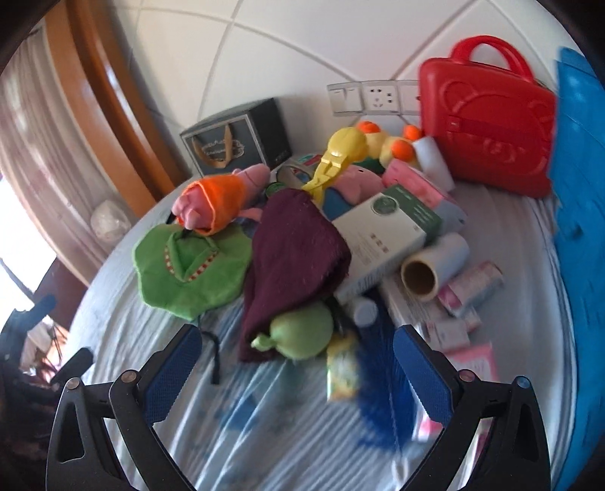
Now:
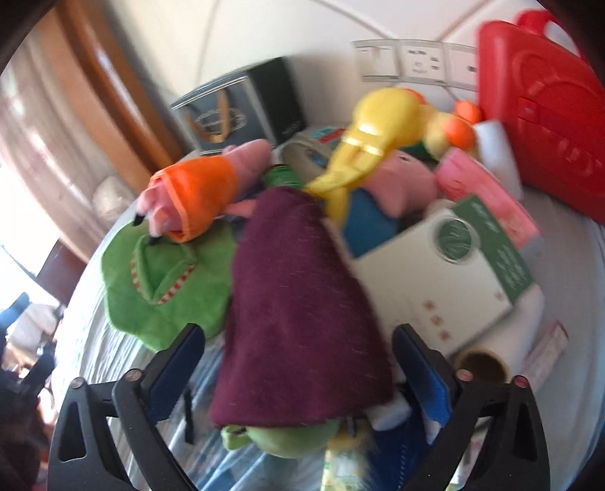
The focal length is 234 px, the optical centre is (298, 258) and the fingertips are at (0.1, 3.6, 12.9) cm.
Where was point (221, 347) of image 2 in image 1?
[241, 303]
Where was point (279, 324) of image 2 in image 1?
[290, 255]
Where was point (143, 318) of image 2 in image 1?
[174, 293]
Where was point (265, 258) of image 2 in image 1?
[279, 224]
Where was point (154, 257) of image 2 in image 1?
[185, 246]
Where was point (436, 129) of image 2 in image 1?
[386, 148]
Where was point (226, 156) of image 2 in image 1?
[238, 174]
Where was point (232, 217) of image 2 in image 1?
[242, 220]
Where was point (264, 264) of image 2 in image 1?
[278, 228]
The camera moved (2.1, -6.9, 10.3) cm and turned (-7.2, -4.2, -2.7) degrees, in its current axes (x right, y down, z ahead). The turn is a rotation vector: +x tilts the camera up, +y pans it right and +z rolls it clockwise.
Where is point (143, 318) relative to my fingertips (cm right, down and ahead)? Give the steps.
Match in image 1: (174, 293)
Lens distortion: too large to triangulate
Estimated depth ≈ 23.3 cm
Right of the camera ≈ -18.9 cm
Down from the camera ≈ 7.4 cm
Offset = (right, down, depth) - fingertips = (-18.9, 7.4, 23.3) - (0.1, 3.6, 12.9) = (-19.0, 3.8, 10.4) cm
Would the fingertips close on that exact spot? no
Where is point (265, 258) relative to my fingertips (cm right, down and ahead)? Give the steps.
Match in image 1: (279, 224)
Lens distortion: small
With the camera's turn undone = (279, 224) rotated by (7.2, 4.2, 2.7) degrees = (298, 193)
Shift in y = 193 - 258 = -65 px
Pixels from centre = 193 - 258 = -65 px
Depth = (focal length × move down - pixels from centre × move ahead) / shift = (234 × (-6.9) - (-65) × 10.3) / (-65) = (-1614.6 - (-669.5)) / (-65) = -945.1 / (-65) = 14.5 cm
Right of the camera = (x - centre x) × depth / focal length = (265 - 298) × 14.5 / 234 = -2.0 cm
Down from the camera = (y - centre y) × depth / focal length = (258 - 258) × 14.5 / 234 = 0.0 cm
Offset = (right, down, depth) - fingertips = (-2.0, 0.0, 14.5) - (0.1, 3.6, 12.9) = (-2.1, -3.6, 1.6) cm
Would the fingertips close on that exact spot? no
